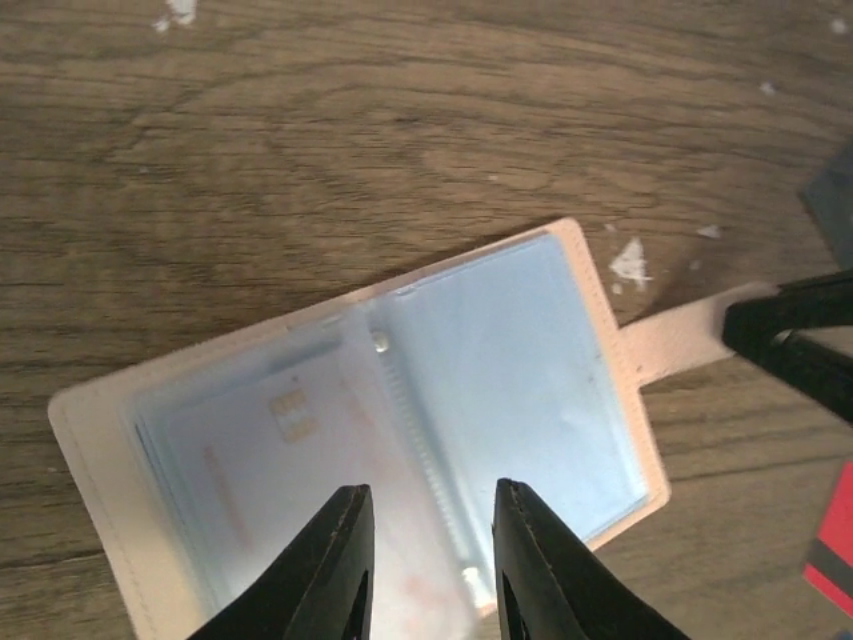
If the photo were mistakenly rotated 180 degrees and then flipped left-to-right, which side of centre would the red card at (828, 572) be on, right or left? Answer: Right
Would pushing the red card at (828, 572) toward the gripper mean moving it leftward in the camera's view? Answer: Yes
